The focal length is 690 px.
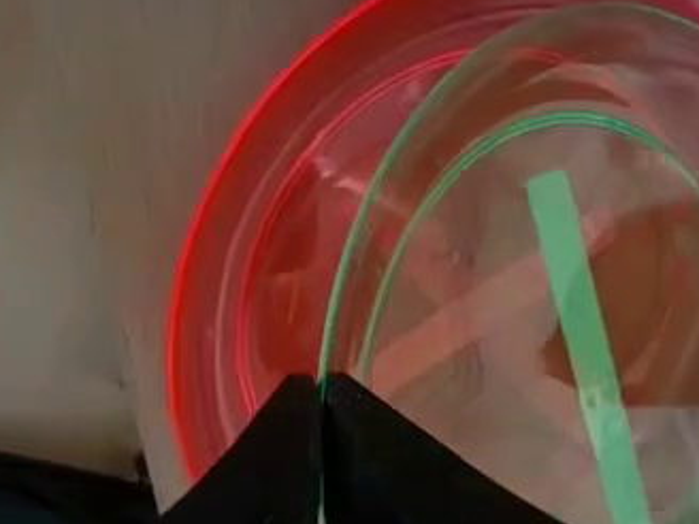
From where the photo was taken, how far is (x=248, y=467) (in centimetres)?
7.0

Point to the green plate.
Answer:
[640, 263]

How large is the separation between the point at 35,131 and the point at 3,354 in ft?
0.312

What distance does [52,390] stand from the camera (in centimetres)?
28.8

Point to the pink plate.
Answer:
[246, 197]

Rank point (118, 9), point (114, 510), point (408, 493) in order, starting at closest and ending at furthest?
1. point (408, 493)
2. point (118, 9)
3. point (114, 510)

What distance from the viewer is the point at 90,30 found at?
0.419ft

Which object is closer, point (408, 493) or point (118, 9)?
point (408, 493)

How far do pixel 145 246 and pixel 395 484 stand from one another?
3.53 inches

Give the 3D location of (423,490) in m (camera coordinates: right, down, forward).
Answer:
(0.007, 0.022, 0.068)

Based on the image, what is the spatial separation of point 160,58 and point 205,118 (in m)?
0.015

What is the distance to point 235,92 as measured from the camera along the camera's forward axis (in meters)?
0.142

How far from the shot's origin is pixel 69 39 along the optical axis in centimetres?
12.6

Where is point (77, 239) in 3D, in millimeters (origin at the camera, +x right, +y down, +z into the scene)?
(-113, -9, 276)

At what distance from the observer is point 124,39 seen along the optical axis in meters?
0.131

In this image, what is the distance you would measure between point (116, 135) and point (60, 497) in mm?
209

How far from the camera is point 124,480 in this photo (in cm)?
31.3

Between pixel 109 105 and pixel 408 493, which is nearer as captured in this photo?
pixel 408 493

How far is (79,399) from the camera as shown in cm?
29.4
